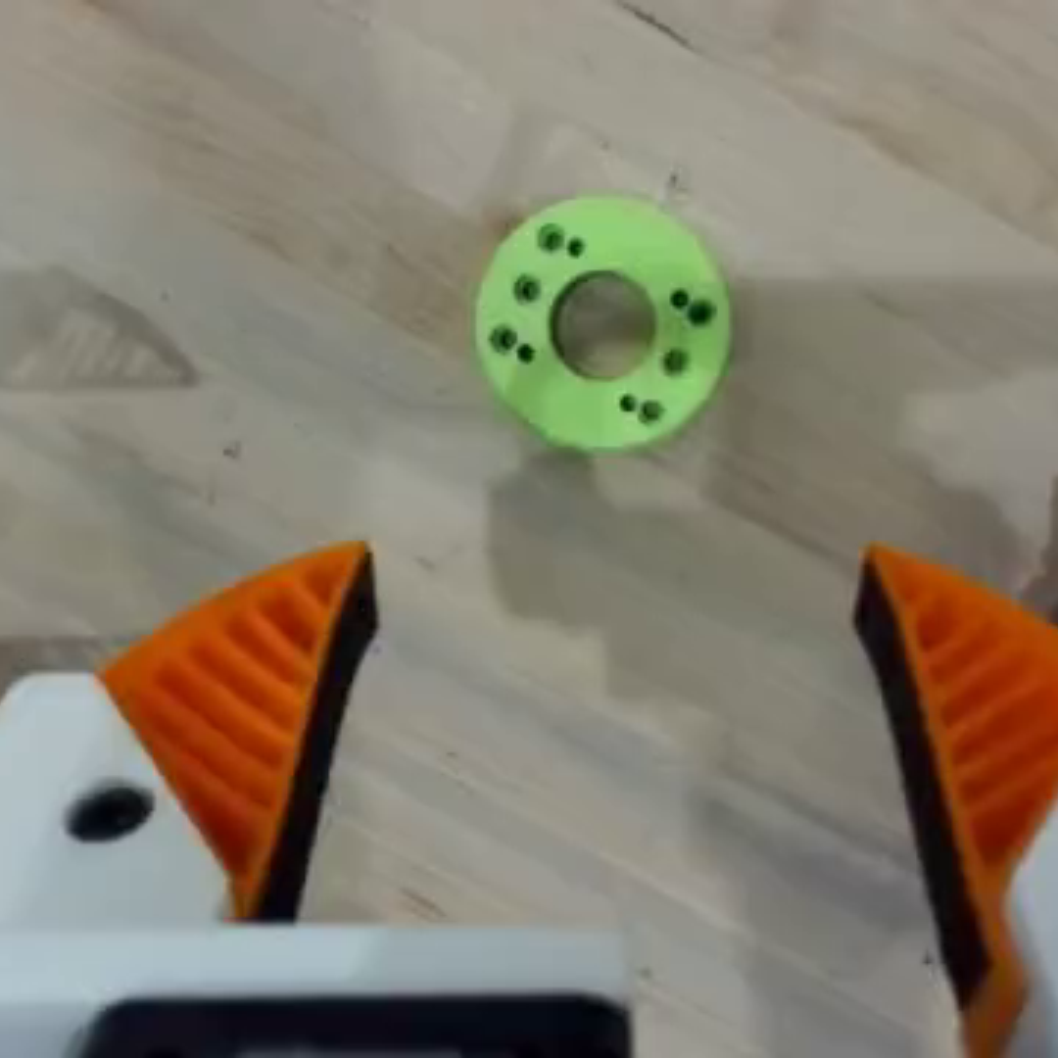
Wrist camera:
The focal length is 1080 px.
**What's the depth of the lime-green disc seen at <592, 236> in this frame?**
approx. 37.2cm

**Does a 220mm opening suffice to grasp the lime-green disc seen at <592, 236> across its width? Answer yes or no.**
yes

